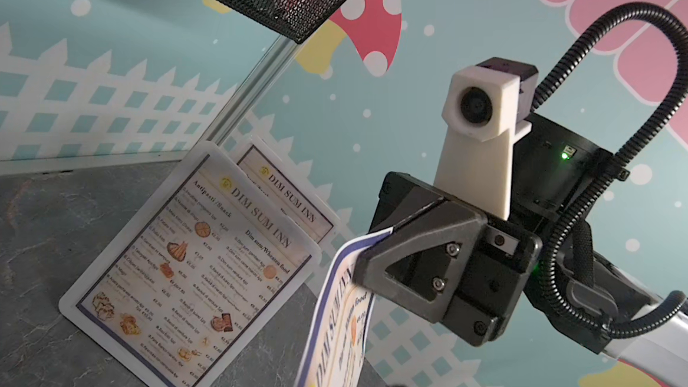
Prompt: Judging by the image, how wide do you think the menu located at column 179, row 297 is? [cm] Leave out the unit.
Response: 21.9

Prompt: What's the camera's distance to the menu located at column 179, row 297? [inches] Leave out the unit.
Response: 16.0

